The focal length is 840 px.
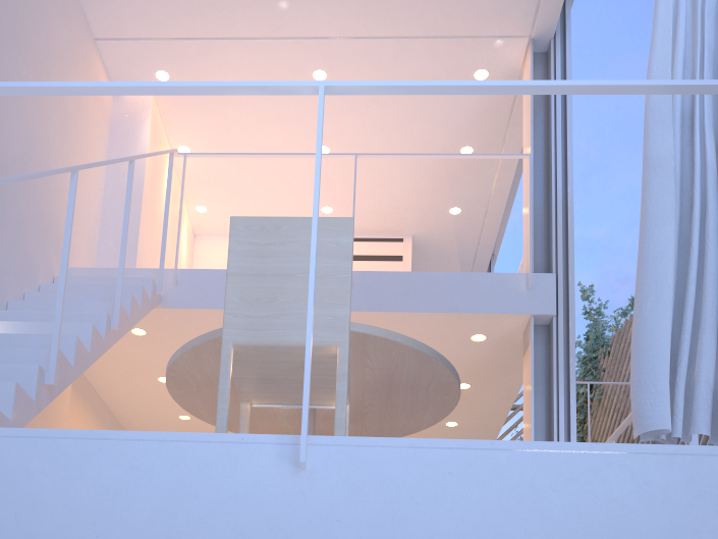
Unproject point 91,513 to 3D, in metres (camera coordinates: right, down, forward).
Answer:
(-0.34, 0.29, 1.00)

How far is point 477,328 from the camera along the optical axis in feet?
11.0

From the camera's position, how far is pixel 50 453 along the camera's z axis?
3.43 ft

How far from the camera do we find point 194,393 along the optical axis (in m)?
1.78

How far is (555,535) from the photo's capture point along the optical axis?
991mm

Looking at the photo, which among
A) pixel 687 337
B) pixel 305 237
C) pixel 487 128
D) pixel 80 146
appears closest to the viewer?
pixel 687 337

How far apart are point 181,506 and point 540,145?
293 centimetres

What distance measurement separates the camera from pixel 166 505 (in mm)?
1010

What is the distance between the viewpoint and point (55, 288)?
9.89ft

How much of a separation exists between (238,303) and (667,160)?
66cm

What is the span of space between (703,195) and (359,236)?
364 centimetres

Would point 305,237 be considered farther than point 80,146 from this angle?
No

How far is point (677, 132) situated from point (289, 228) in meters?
0.60

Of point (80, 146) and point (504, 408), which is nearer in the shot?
point (80, 146)

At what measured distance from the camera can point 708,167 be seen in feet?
4.51

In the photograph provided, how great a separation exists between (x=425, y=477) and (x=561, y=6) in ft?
9.84

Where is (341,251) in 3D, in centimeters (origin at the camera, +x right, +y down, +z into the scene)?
(-3, -2, 136)

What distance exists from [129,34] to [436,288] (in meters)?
1.65

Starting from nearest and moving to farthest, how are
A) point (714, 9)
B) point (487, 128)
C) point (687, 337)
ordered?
point (687, 337), point (714, 9), point (487, 128)

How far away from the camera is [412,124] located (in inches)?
168

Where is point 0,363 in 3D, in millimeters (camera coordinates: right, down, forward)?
(-858, 207, 2014)

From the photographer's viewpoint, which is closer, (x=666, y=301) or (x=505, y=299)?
(x=666, y=301)

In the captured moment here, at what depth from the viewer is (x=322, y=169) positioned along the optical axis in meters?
4.53
